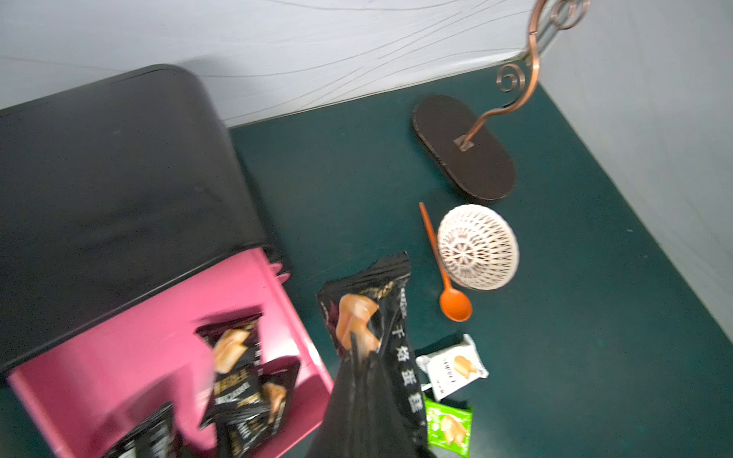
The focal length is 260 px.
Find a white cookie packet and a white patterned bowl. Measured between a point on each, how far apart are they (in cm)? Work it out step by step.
White cookie packet: pixel (451, 366), depth ≈ 33.3 cm
White patterned bowl: pixel (477, 241), depth ≈ 38.4 cm
Offset in the image plane ≈ 16.0 cm
Depth offset = 38.4 - 33.3 = 5.1 cm
Total distance = √(offset in the image plane² + depth offset²) = √(16.0² + 5.1²) = 16.8 cm
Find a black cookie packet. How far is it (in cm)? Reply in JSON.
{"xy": [151, 441], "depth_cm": 19.0}
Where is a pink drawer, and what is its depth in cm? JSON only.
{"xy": [87, 390], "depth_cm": 19.6}
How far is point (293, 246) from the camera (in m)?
0.375
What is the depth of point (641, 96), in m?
0.428
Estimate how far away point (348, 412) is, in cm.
6.6
